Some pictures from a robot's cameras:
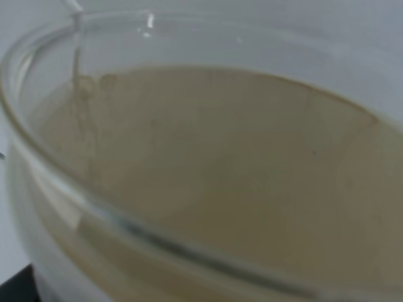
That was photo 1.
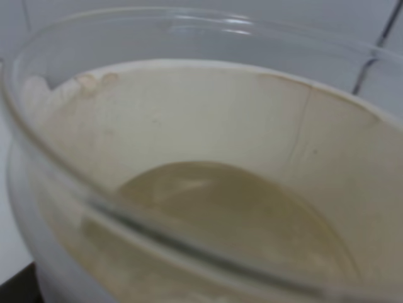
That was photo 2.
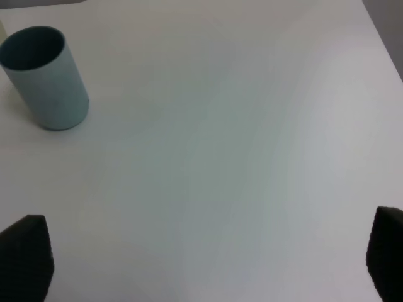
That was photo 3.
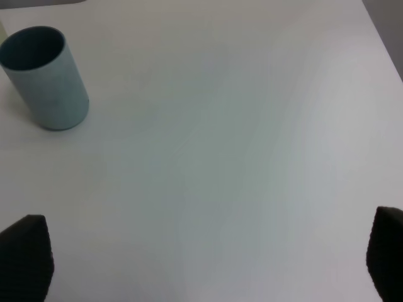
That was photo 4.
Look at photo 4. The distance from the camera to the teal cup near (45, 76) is 37.5 cm.
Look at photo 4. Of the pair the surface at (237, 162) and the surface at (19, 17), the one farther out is the surface at (19, 17).
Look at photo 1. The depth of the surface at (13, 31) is 21.9 cm.
